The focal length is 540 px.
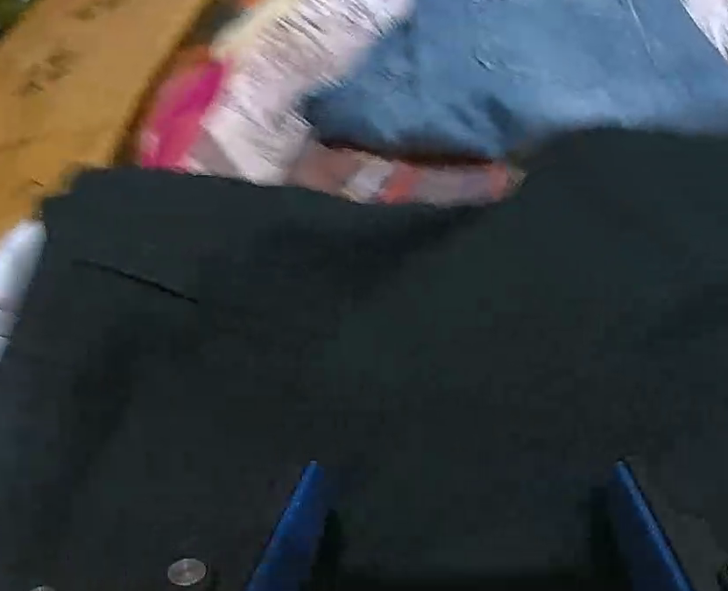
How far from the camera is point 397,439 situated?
153 millimetres

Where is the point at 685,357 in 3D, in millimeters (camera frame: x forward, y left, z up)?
(146, -100, -19)

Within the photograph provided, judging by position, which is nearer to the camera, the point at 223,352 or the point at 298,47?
the point at 223,352

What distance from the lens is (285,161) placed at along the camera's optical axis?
0.273m

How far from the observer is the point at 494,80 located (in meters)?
0.279

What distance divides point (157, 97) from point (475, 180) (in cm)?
32.1

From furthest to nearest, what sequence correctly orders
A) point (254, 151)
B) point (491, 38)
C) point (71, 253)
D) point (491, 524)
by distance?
1. point (491, 38)
2. point (254, 151)
3. point (71, 253)
4. point (491, 524)

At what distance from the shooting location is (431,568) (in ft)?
0.416

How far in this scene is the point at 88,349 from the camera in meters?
0.164

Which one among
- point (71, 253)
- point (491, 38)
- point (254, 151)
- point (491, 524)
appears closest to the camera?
point (491, 524)

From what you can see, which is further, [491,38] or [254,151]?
[491,38]

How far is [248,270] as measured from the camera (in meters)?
0.182

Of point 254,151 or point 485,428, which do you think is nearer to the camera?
point 485,428

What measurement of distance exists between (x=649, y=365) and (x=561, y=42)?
23.7 centimetres

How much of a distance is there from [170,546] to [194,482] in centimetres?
2.1

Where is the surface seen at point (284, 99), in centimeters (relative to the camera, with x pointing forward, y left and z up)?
(27.7, 4.6, 10.6)

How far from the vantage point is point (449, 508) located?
137 millimetres

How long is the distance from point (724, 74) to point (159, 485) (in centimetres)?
34.1

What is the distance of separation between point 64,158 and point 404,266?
0.337m

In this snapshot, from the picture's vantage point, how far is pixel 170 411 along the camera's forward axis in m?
0.164

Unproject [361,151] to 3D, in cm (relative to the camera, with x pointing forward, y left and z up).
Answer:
(28.6, 0.3, 7.8)

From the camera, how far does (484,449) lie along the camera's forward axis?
0.145 meters

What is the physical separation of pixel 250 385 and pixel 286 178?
13.7cm
